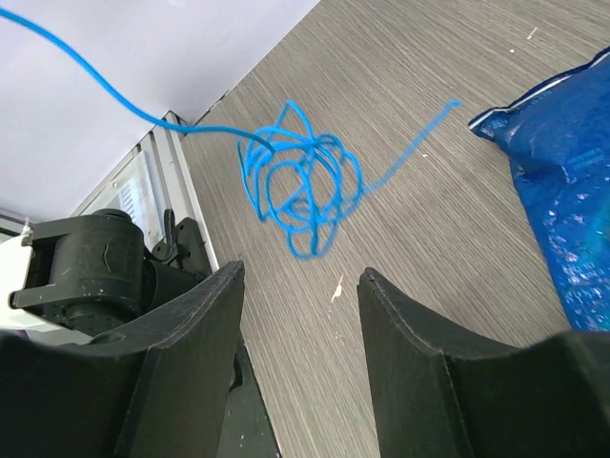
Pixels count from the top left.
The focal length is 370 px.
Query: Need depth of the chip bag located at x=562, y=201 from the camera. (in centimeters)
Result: 20.1
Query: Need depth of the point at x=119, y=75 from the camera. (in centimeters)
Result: 48.9
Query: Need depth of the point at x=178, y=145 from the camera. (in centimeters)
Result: 50.4
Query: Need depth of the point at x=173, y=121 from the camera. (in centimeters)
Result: 54.2
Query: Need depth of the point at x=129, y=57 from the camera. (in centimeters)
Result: 47.8
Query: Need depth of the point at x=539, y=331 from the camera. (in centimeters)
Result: 21.3
